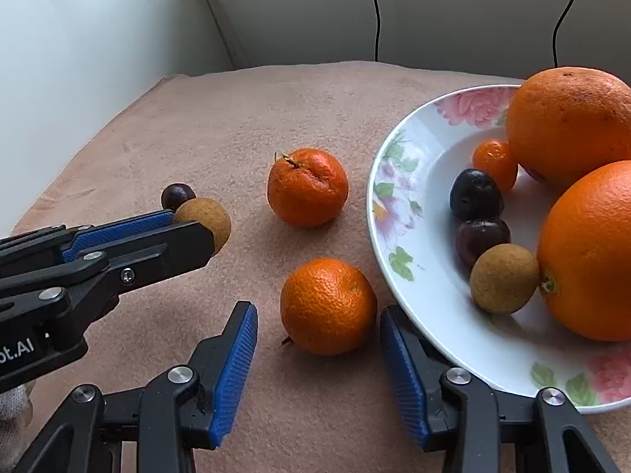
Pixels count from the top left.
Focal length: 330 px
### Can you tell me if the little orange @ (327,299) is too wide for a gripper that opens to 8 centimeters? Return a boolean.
False

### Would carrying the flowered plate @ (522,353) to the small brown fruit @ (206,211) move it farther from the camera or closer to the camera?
Farther.

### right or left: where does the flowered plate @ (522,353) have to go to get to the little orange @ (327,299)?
Left.

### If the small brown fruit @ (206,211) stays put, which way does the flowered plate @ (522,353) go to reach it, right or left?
Left.

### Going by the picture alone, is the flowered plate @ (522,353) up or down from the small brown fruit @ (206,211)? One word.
Down.

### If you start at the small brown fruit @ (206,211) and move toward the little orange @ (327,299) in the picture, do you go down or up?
Down.

